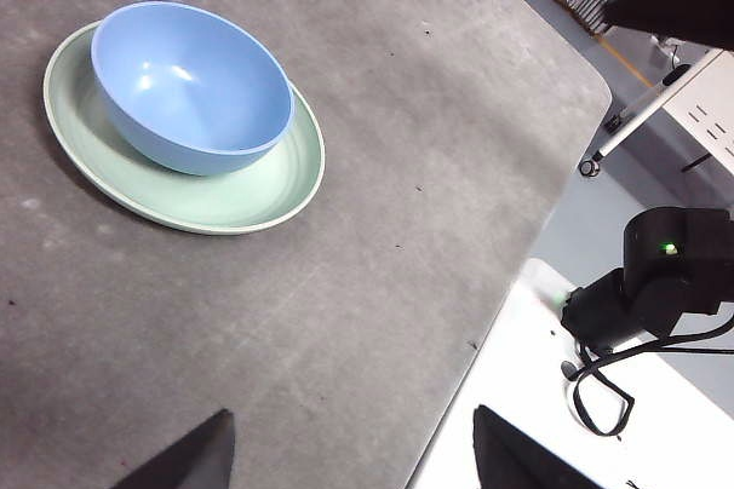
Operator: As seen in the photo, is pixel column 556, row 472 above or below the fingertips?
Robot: Pixel column 556, row 472 appears below the fingertips in the photo.
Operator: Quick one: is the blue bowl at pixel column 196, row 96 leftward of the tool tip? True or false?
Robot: true
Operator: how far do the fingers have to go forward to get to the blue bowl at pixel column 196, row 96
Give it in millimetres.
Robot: Approx. 356 mm.
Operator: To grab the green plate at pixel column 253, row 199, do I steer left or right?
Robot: Left!
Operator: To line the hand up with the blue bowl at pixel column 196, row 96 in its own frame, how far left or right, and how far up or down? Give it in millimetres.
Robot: Move the gripper 126 mm left and 63 mm up.
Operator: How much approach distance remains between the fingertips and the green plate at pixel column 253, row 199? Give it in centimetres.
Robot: Looks like 31.2 cm.
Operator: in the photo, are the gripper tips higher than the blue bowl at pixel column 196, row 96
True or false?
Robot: False.
